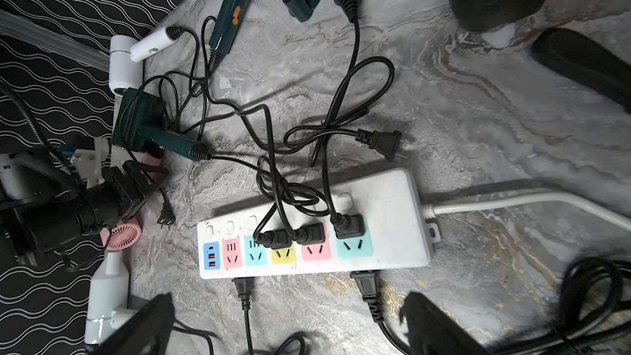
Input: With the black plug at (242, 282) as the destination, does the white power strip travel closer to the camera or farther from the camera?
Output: Farther
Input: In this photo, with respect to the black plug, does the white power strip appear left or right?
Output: Right
